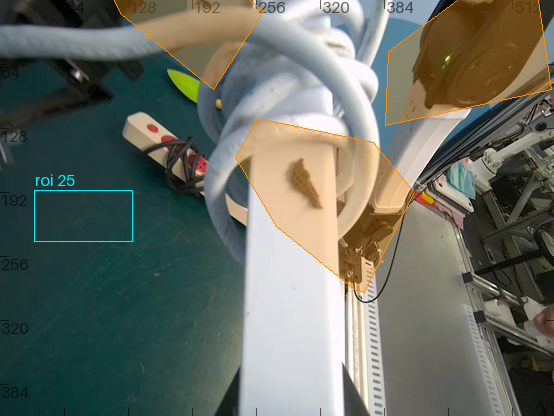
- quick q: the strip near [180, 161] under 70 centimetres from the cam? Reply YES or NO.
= YES
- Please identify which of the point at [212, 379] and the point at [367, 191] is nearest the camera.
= point at [367, 191]
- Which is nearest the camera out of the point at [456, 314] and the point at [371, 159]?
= point at [371, 159]
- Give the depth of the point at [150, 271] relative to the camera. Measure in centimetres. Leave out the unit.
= 32.7
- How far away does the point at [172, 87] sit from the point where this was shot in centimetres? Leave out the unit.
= 51.6
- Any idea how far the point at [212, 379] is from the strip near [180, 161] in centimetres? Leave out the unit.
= 29.2
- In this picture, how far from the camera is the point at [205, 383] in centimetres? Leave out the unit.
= 29.1
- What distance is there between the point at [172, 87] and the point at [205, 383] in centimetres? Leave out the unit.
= 51.2
